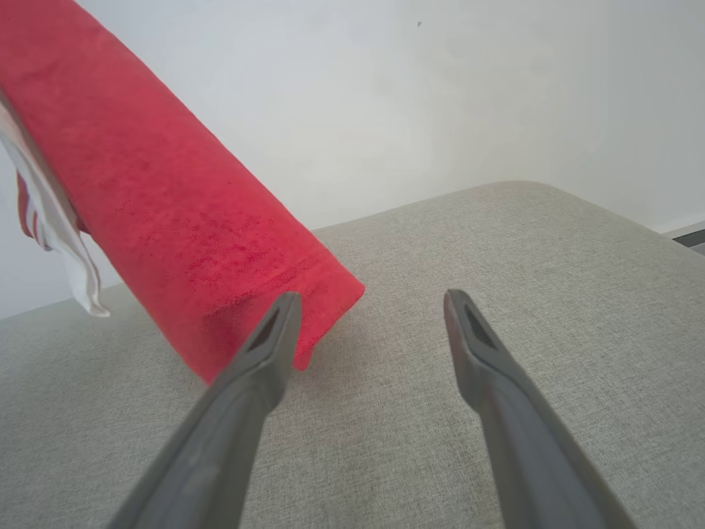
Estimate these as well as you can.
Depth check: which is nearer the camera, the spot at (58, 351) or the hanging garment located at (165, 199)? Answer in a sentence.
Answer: I'd say the hanging garment located at (165, 199).
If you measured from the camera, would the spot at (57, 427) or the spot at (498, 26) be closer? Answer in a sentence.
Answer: It's the spot at (57, 427).
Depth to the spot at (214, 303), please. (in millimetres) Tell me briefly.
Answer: 185mm, roughly.
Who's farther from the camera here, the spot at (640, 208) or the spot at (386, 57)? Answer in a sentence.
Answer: The spot at (640, 208) is the farther one.
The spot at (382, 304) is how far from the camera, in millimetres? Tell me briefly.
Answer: 279mm from the camera.
